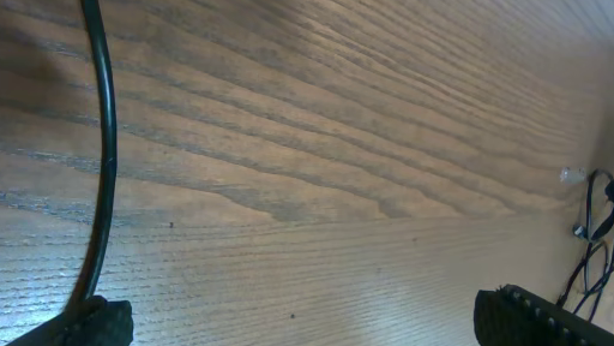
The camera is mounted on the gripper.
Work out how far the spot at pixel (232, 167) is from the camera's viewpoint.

17.4 centimeters

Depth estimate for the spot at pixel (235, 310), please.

19.2 centimeters

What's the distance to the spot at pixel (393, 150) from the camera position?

24.3 centimeters

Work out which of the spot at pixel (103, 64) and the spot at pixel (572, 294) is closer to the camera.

The spot at pixel (103, 64)

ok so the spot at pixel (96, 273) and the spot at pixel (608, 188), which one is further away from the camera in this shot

The spot at pixel (608, 188)

